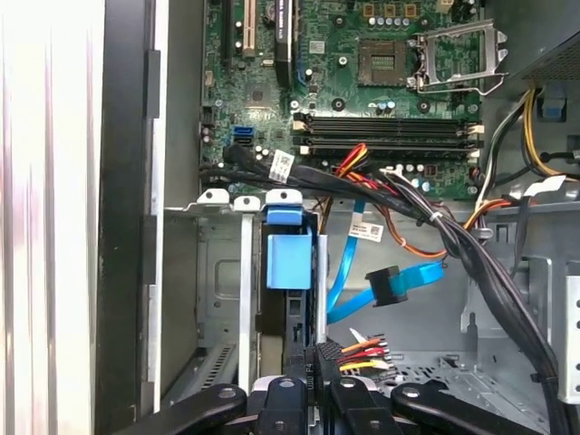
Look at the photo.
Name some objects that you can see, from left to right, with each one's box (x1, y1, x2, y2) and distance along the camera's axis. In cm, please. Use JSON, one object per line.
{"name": "green motherboard", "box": [201, 0, 481, 199], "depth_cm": 31.8}
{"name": "black cable bundle", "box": [202, 146, 580, 435], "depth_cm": 20.8}
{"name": "blue plastic latch", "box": [266, 235, 313, 290], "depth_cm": 17.5}
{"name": "blue plastic latch", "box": [266, 206, 303, 226], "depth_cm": 17.1}
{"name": "blue flat cable", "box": [327, 200, 365, 313], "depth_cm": 27.3}
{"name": "blue flat cable", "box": [327, 262, 443, 324], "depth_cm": 19.5}
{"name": "blue plastic latch", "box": [390, 262, 444, 295], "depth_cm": 19.7}
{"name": "metal CPU socket bracket", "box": [407, 20, 508, 96], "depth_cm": 31.3}
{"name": "blue plastic latch", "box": [541, 98, 566, 121], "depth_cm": 32.4}

